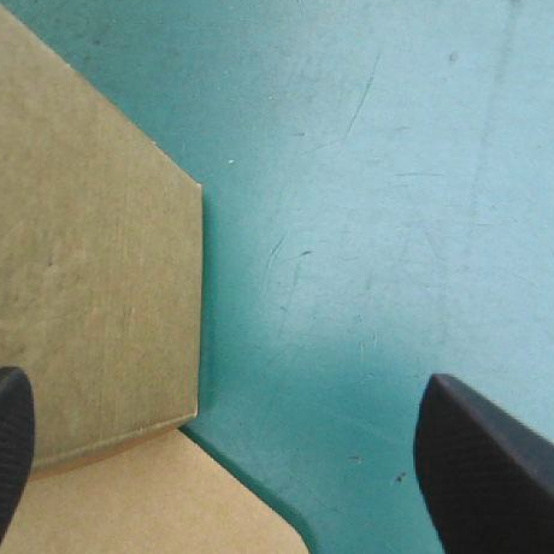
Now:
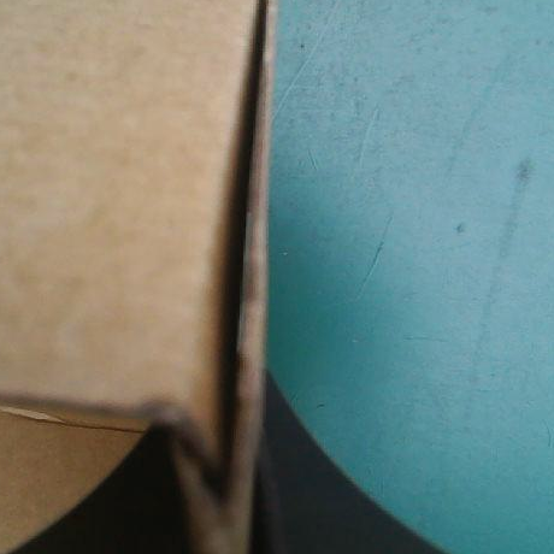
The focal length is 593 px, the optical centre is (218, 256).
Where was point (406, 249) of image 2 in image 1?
[397, 83]
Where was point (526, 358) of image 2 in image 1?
[530, 186]
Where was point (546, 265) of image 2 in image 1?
[546, 88]
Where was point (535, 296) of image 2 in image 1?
[536, 121]
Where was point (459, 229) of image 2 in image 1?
[452, 58]
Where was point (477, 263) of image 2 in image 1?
[472, 91]
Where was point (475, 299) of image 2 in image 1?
[471, 128]
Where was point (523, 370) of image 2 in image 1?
[527, 199]
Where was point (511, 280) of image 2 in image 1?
[509, 106]
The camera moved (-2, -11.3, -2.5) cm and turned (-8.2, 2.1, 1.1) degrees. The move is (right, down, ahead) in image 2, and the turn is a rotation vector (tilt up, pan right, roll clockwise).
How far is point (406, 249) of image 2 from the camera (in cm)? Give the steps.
Match in image 1: (397, 83)
Lens distortion: small
With the camera's turn undone = (397, 83) rotated by (8.2, -2.1, -1.1) degrees = (378, -15)
Parallax in y = -15 - 249 = -264 px
Pixels from centre = -15 - 256 = -271 px
Depth = (focal length * move down - pixels from centre * move ahead) / parallax = (593 * (-11.3) - (-271) * (-2.5)) / (-264) = (-6700.9 - 677.5) / (-264) = -7378.4 / (-264) = 27.9 cm
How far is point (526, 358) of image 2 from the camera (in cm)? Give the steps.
Match in image 1: (530, 186)
Lens distortion: small
With the camera's turn undone = (530, 186) rotated by (8.2, -2.1, -1.1) degrees = (509, 94)
Parallax in y = 94 - 358 = -264 px
Pixels from centre = 94 - 256 = -162 px
Depth = (focal length * move down - pixels from centre * move ahead) / parallax = (593 * (-11.3) - (-162) * (-2.5)) / (-264) = (-6700.9 - 405) / (-264) = -7105.9 / (-264) = 26.9 cm
